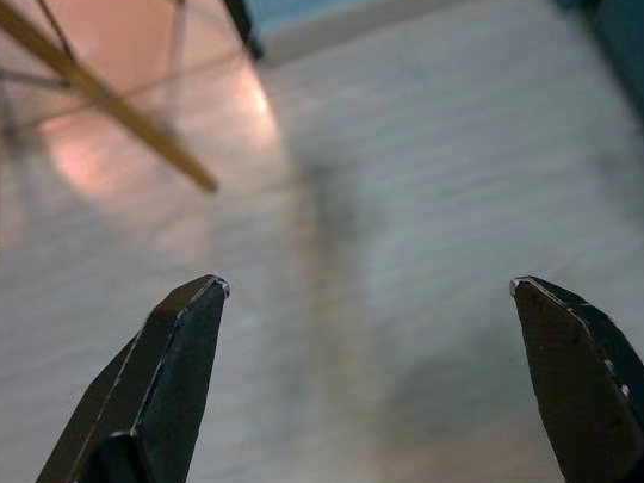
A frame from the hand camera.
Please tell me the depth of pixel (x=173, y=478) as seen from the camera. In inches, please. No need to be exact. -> 3 inches
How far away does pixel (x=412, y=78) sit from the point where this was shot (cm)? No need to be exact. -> 74 centimeters
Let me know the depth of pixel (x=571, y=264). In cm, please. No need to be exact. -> 58 centimeters
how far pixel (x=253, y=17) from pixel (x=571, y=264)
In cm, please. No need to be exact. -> 53 centimeters
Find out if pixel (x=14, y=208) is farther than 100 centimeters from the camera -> no
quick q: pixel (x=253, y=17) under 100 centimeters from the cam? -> yes
